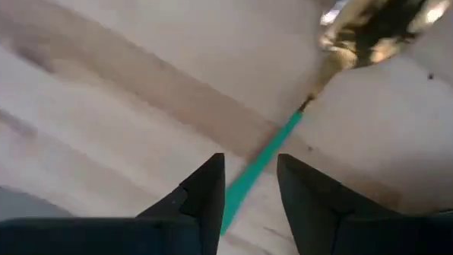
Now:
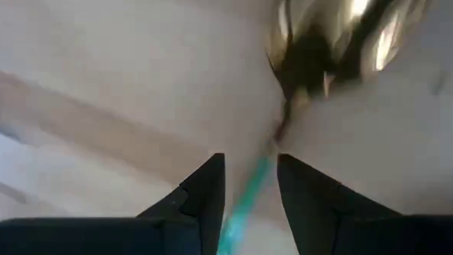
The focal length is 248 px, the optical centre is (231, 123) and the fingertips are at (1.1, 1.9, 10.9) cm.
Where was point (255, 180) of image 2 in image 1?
[278, 138]
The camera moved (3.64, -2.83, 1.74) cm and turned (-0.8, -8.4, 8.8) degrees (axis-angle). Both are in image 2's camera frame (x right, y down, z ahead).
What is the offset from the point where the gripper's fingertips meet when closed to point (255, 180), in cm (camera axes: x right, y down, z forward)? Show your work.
Match in image 1: (278, 138)
Lens distortion: small
Corrected for the turn = (278, 138) rotated by (0.8, 8.4, -8.8) degrees = (318, 125)
Disparity in x = 318 − 255 = 63 px
Pixels from centre = 318 − 231 = 87 px
Depth = (focal length × move right − pixels from centre × move ahead) / disparity = (248 × 3.64 − 87 × 1.74) / 63 = (902.72 − 151.38) / 63 = 751.34 / 63 = 11.9 cm
Right of the camera = (x − centre x) × depth / focal length = (255 − 231) × 11.9 / 248 = 1.2 cm
Down from the camera = (y − centre y) × depth / focal length = (180 − 123) × 11.9 / 248 = 2.7 cm
Offset = (right, down, depth) − fingertips = (1.2, 2.7, 11.9) − (1.1, 1.9, 10.9) = (0.1, 0.8, 1.0) cm
Between the fingers? maybe
